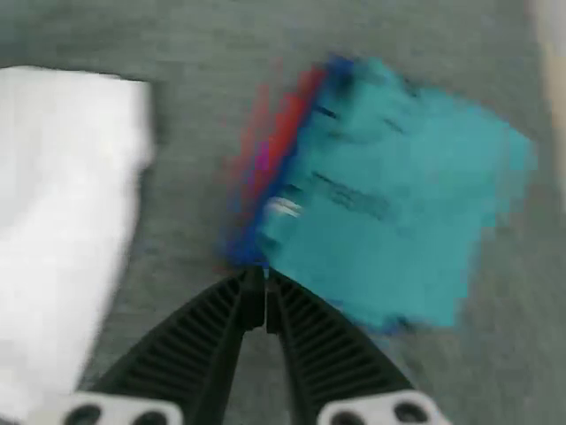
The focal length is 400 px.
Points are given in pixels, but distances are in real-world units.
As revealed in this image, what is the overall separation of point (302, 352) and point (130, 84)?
10.39 inches

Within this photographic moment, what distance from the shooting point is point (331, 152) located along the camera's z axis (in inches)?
9.88

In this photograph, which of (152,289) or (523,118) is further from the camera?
(523,118)

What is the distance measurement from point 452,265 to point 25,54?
0.32m

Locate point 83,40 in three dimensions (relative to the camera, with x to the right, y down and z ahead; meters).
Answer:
(-0.149, -0.123, 0.286)

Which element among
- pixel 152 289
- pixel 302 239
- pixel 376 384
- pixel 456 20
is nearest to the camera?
pixel 376 384

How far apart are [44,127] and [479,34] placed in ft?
1.28

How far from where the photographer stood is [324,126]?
10.67 inches

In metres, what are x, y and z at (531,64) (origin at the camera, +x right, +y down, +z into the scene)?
(0.245, -0.152, 0.408)

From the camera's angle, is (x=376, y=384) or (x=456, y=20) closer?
(x=376, y=384)

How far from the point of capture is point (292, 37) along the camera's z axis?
333 mm

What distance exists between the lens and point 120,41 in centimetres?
29.3

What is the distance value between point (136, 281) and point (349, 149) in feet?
0.56

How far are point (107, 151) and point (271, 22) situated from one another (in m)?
0.17

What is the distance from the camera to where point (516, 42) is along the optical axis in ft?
1.33

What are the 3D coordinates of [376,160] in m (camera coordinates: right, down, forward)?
(0.055, -0.034, 0.259)

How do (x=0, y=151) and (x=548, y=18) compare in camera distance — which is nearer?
(x=0, y=151)

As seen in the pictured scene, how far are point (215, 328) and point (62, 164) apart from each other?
22.9 centimetres

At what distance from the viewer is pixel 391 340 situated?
0.33 m

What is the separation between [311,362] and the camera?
9.1 cm

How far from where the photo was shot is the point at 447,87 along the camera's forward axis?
375 mm

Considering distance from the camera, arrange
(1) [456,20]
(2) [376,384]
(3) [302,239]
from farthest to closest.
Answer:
(1) [456,20]
(3) [302,239]
(2) [376,384]

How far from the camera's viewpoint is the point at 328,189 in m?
0.25
